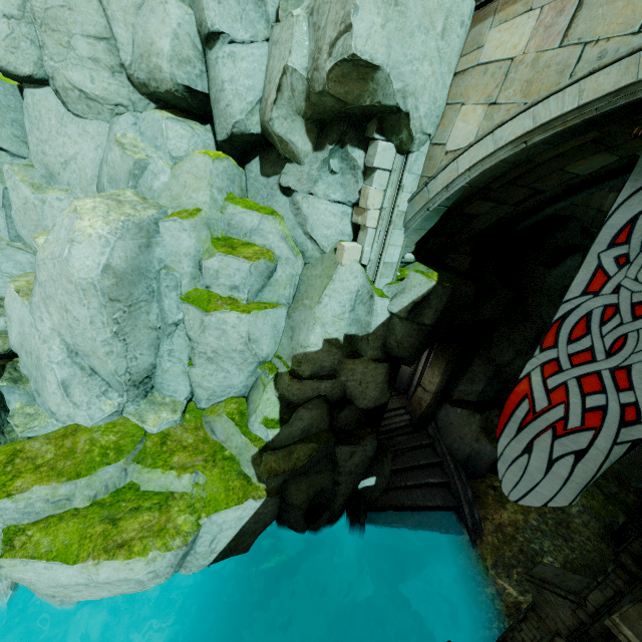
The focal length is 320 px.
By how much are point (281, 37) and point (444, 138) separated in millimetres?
3730

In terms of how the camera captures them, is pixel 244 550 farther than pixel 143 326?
Yes

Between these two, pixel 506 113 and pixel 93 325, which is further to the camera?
pixel 93 325

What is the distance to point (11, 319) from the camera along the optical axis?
8.13m

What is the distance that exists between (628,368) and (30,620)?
1271cm

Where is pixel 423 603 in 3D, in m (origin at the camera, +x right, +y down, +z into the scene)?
(2.88, 7.90, 8.98)

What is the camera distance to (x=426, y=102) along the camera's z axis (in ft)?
19.4

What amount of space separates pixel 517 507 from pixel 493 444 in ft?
7.17

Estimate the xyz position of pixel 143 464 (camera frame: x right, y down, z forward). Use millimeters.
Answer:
(-4193, 3409, 7602)

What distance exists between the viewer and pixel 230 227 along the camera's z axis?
27.5 ft

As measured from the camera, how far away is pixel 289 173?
7742 mm

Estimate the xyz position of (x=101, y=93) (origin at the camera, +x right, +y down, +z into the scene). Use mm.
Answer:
(-5639, -5845, 8258)

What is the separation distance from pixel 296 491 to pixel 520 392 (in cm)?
615

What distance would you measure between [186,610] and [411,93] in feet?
41.0

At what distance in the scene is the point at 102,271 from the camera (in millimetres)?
6484

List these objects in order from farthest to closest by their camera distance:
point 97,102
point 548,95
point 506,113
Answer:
point 97,102
point 506,113
point 548,95

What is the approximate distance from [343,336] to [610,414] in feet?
17.2

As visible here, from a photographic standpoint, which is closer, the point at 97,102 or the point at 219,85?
the point at 219,85

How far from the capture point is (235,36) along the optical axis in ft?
22.6

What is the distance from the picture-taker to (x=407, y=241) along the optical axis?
7773mm

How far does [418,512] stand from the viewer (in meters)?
10.9

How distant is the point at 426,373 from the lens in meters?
12.1

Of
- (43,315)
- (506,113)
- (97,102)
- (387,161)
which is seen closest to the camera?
(506,113)
